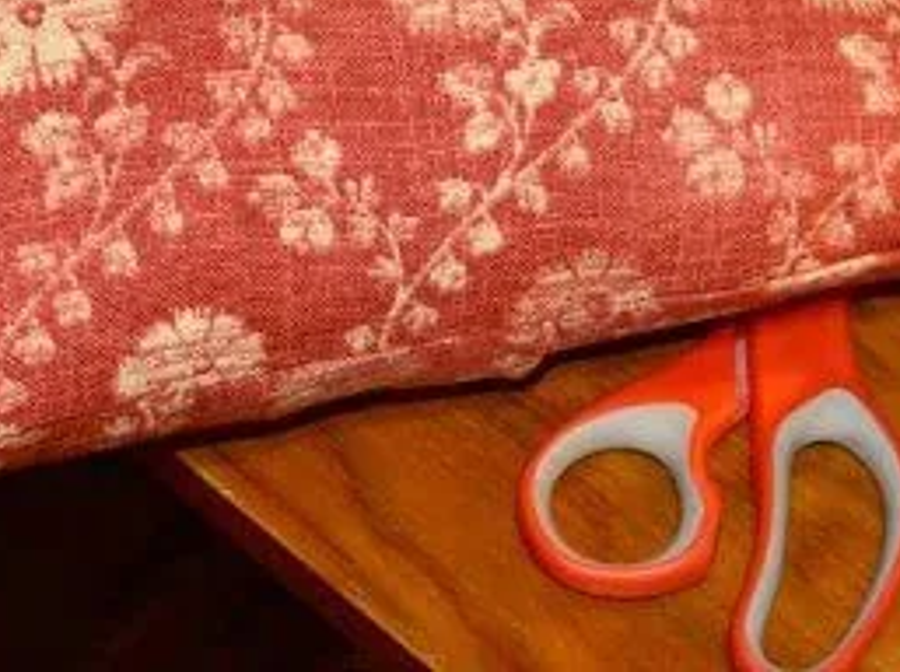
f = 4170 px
the orange scissors handle at pixel (660,435) observed depth: 116 centimeters.
the red floral pillow at pixel (253,5) camera range: 111 centimeters.
